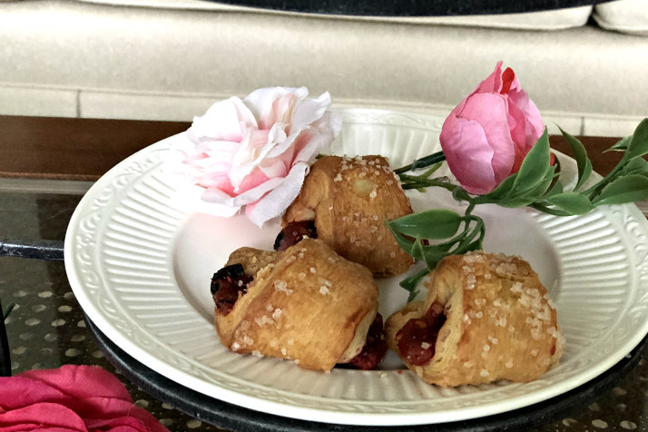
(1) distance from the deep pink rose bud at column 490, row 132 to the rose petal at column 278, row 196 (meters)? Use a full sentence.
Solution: The direct distance between the deep pink rose bud at column 490, row 132 and the rose petal at column 278, row 196 works out to 0.108 metres.
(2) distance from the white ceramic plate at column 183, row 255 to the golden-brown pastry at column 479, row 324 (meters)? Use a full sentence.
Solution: The direct distance between the white ceramic plate at column 183, row 255 and the golden-brown pastry at column 479, row 324 works out to 0.161 metres.
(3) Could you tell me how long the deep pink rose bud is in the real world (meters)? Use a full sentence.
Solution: Along its longest axis, the deep pink rose bud measures 0.061 metres.
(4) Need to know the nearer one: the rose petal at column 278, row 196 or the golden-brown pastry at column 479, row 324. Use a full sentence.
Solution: In the depth comparison of the rose petal at column 278, row 196 and the golden-brown pastry at column 479, row 324, the closer one is the golden-brown pastry.
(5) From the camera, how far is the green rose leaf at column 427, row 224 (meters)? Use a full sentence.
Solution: From where the picture was taken, the green rose leaf at column 427, row 224 is about 0.502 metres away.
